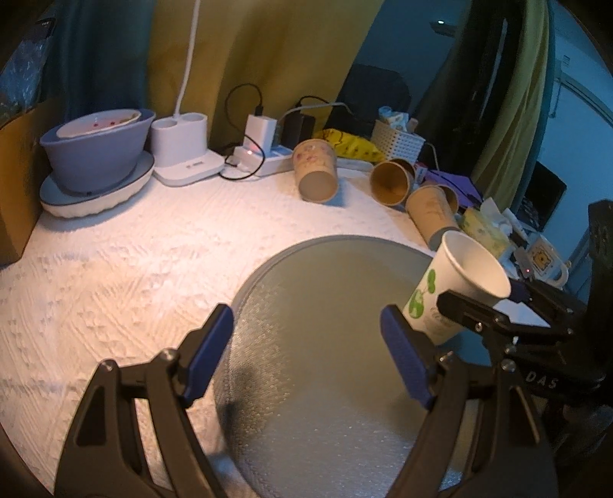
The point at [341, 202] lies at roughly thirty-four centimetres from the camera.
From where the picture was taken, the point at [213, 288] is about seventeen centimetres away.
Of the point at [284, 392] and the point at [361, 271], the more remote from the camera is the point at [361, 271].
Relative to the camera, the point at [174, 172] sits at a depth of twenty-seven centimetres.
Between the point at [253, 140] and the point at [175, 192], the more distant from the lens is the point at [253, 140].
